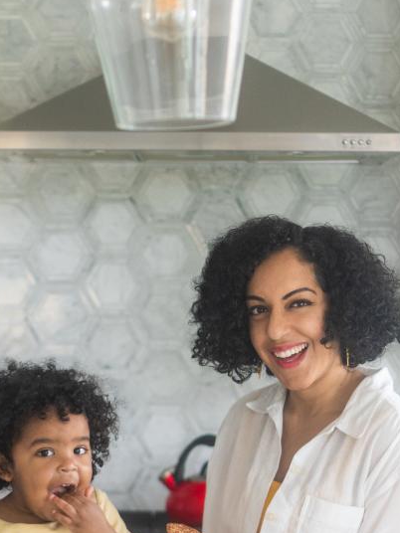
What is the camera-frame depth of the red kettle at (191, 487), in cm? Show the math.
Opposite edges: (206, 433), (191, 527)
Physical span across the line of sight ~ 23.3 cm
Span in pixels = sqrt((206 - 191)**2 + (527 - 433)**2) = 95 px
Focal length ~ 1250 px
Depth = focal length * physical span / span in pixels = 1250 * 23.3 / 95 = 306.6 cm
